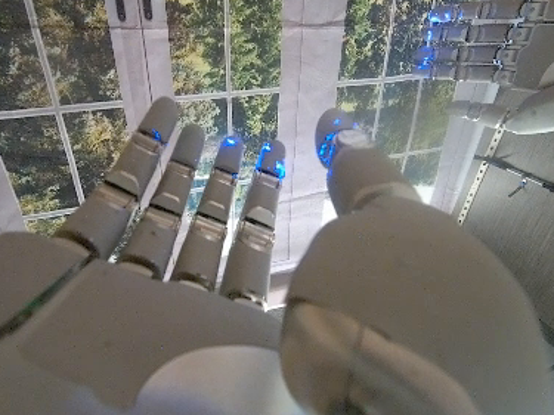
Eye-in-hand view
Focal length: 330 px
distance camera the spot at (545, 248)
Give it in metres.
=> ~1.855 metres
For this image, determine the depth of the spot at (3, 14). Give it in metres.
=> ~0.473 metres
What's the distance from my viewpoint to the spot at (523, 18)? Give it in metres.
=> ~0.374 metres
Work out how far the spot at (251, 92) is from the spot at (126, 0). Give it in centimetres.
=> ~28.1 centimetres
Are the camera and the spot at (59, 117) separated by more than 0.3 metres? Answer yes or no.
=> yes
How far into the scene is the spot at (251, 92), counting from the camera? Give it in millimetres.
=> ~706 millimetres
